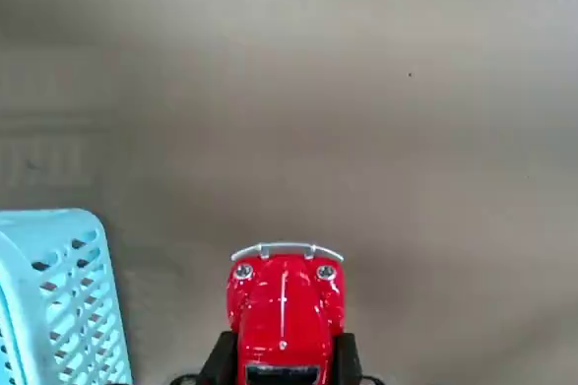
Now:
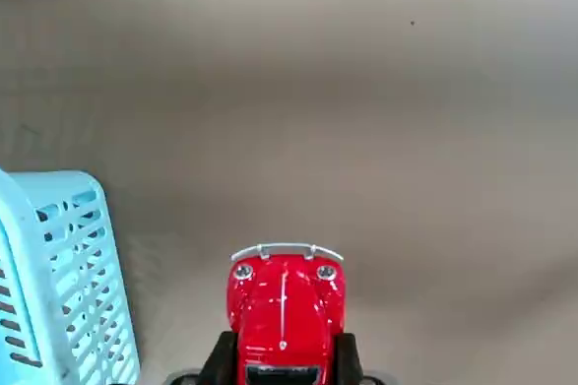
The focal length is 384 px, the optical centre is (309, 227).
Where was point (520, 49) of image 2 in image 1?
[518, 100]
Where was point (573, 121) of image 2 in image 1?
[569, 171]
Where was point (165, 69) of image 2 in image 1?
[166, 112]
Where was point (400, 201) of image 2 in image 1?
[394, 244]
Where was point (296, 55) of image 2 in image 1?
[295, 101]
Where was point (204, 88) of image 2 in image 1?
[203, 130]
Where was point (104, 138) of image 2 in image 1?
[105, 176]
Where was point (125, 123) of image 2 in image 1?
[126, 162]
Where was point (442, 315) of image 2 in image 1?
[433, 354]
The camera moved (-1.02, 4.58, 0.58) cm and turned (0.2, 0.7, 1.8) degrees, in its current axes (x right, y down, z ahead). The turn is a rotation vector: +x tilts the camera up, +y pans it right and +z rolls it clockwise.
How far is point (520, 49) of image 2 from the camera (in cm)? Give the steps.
Match in image 1: (518, 100)
Lens distortion: small
With the camera's turn undone = (518, 100) rotated by (-0.2, -0.7, -1.8) degrees = (508, 96)
Disparity in y = 96 - 49 = 47 px
Pixels from centre = 96 - 227 = -131 px
Depth = (focal length * move down - pixels from centre * move ahead) / disparity = (384 * 4.58 - (-131) * 0.58) / 47 = (1758.72 - (-75.98)) / 47 = 1834.7 / 47 = 39.0 cm
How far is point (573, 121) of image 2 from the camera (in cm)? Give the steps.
Match in image 1: (569, 171)
Lens distortion: small
With the camera's turn undone = (569, 171) rotated by (-0.2, -0.7, -1.8) degrees = (560, 165)
Disparity in y = 165 - 121 = 44 px
Pixels from centre = 165 - 227 = -62 px
Depth = (focal length * move down - pixels from centre * move ahead) / disparity = (384 * 4.58 - (-62) * 0.58) / 44 = (1758.72 - (-35.96)) / 44 = 1794.68 / 44 = 40.8 cm
